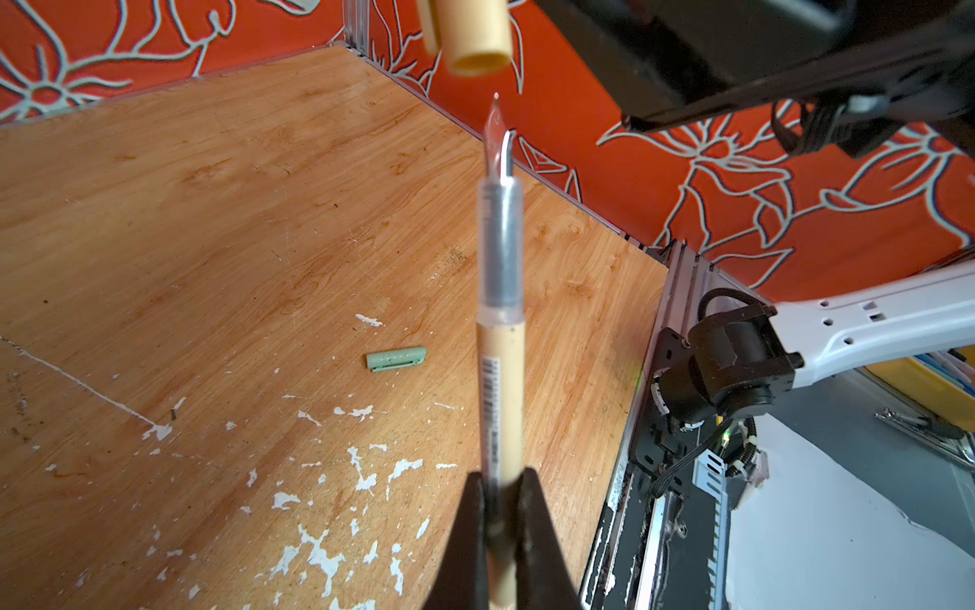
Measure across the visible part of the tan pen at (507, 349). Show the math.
Actual span ≈ 1.1 cm
Edge pixels: (478, 350), (524, 349)
Span in pixels = sqrt((524 - 478)^2 + (350 - 349)^2) = 46 px
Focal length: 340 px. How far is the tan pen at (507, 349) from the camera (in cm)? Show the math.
Distance = focal length * actual span / span in pixels = 340 * 1.1 / 46 = 8.1 cm
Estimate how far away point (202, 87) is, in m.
0.471
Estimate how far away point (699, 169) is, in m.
0.550
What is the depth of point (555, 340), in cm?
42.2
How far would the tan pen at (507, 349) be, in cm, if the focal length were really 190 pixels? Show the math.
Distance = focal length * actual span / span in pixels = 190 * 1.1 / 46 = 4.5 cm
